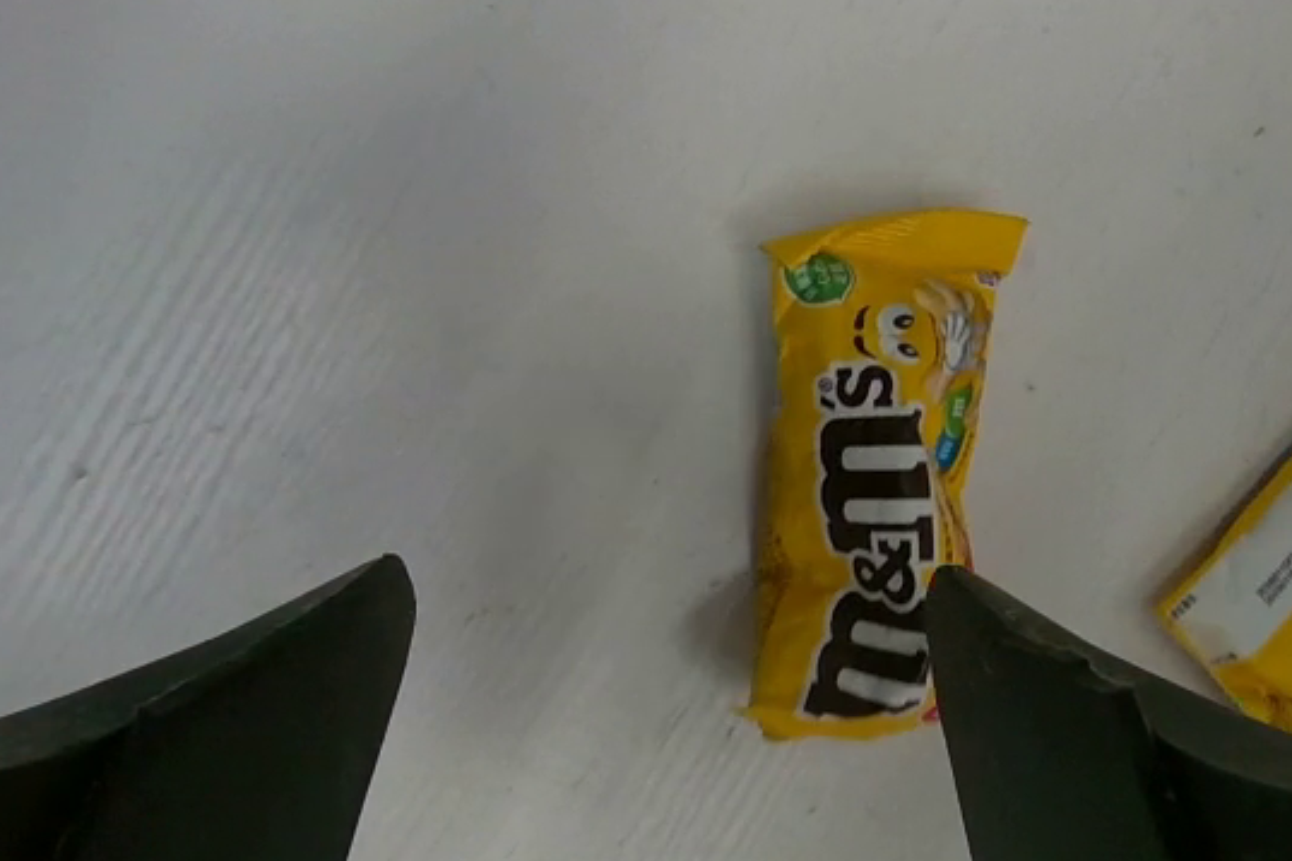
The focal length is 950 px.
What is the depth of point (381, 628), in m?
0.137
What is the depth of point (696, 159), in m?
0.218
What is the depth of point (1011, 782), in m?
0.110
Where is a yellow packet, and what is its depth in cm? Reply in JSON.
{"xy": [884, 299], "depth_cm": 20.5}
